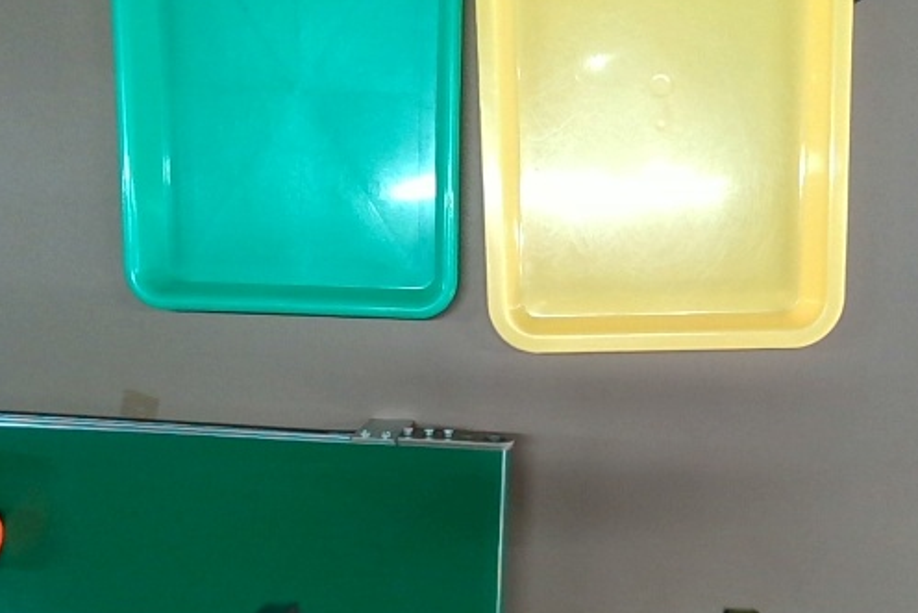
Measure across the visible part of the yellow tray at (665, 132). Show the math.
Physical span ≈ 26.5 cm
Edges: (482, 136), (848, 136)
Span in the image = 848 - 482 = 366 px
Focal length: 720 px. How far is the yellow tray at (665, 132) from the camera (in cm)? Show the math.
Depth = focal length · physical span / span in the image = 720 · 26.5 / 366 = 52.1 cm
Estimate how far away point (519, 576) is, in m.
0.589
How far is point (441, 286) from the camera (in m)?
0.543
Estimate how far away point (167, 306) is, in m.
0.545
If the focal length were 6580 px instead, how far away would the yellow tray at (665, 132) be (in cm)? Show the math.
Depth = focal length · physical span / span in the image = 6580 · 26.5 / 366 = 476.4 cm
